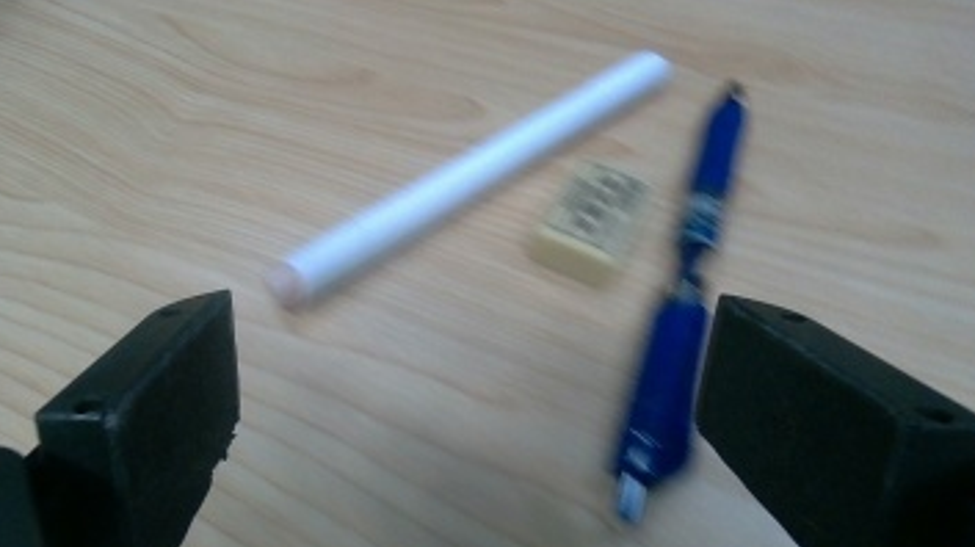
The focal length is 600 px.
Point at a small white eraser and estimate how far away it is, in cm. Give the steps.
Pixel: (581, 238)
Edges: (557, 205), (631, 242)
Size in the image = √((631 − 557)² + (242 − 205)²) = 83 px
Actual size ≈ 2.1 cm
Depth = focal length × actual size / size in the image = 600 × 2.1 / 83 = 15.2 cm
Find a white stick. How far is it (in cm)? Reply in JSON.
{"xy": [399, 219], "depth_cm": 16.2}
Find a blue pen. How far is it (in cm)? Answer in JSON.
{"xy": [658, 424], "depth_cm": 12.8}
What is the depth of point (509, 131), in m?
0.179
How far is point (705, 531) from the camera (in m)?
0.125
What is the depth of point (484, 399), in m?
0.143
